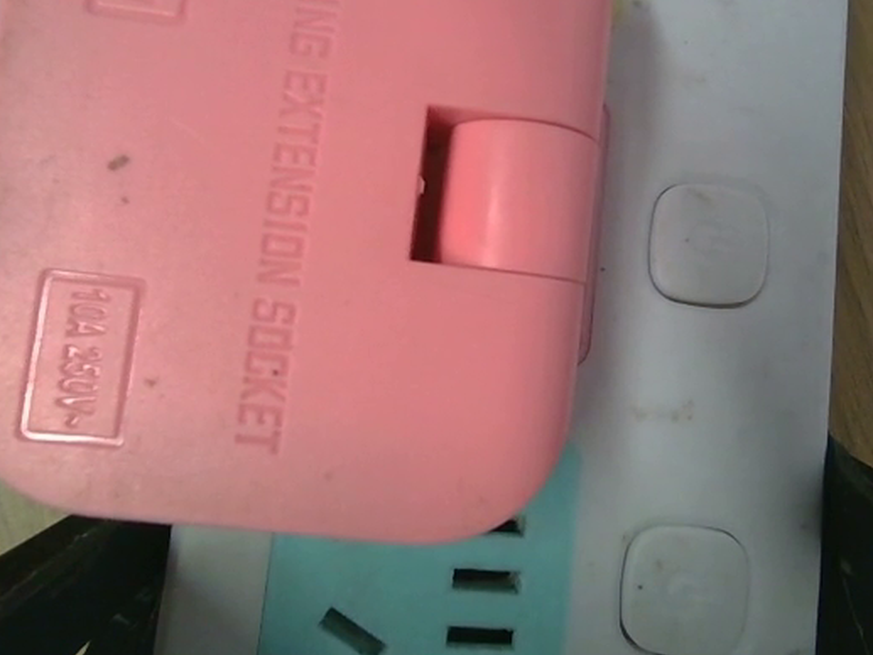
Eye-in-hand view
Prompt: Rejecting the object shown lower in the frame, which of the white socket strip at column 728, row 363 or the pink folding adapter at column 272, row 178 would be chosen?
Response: the pink folding adapter

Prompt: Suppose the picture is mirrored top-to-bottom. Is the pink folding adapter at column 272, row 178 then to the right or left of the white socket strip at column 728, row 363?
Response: left

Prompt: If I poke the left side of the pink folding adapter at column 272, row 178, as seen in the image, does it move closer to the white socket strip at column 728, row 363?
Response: yes

